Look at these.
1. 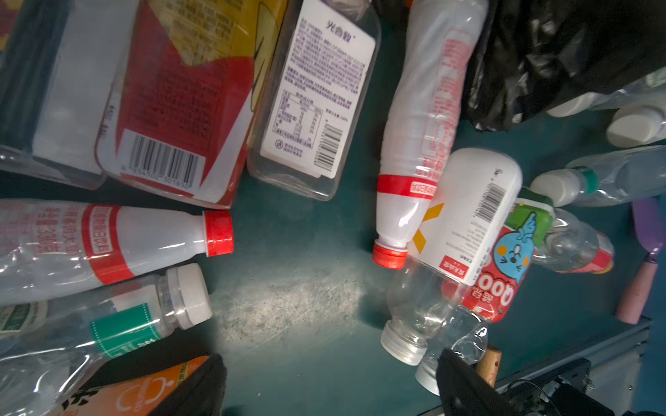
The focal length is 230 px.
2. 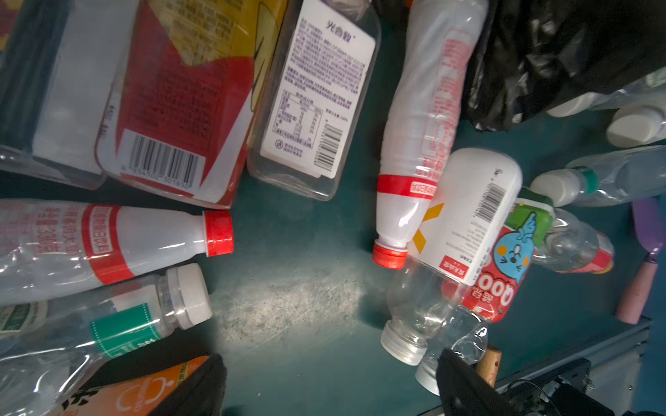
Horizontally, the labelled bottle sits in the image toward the right.
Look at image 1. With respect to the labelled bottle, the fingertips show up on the left side of the frame.
